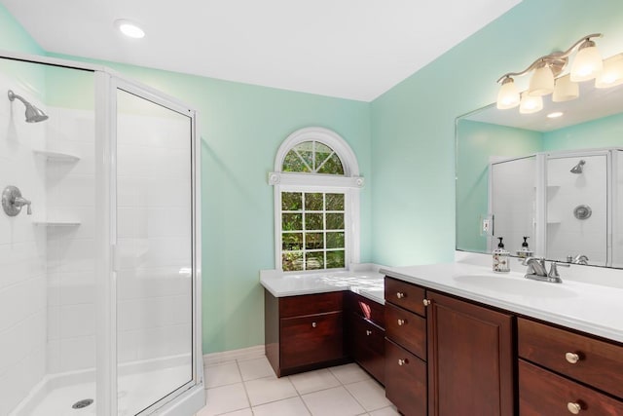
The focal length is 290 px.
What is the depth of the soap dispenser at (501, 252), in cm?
167.0
